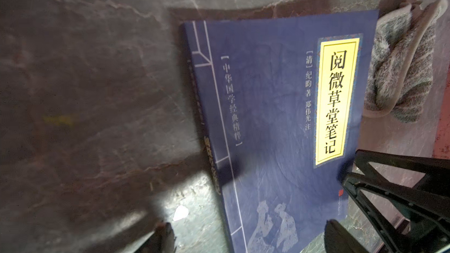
Own-frame vertical TCP shift toward the grey fluffy cloth at 400,79 ... up
lateral and vertical fingertip move to the dark blue book at 279,73 ... 2 cm to the right, then 6 cm up
fingertips to the grey fluffy cloth at 400,79 along approach axis ... 14 cm
gripper lateral delta to the grey fluffy cloth at 400,79 ... 17 cm to the right
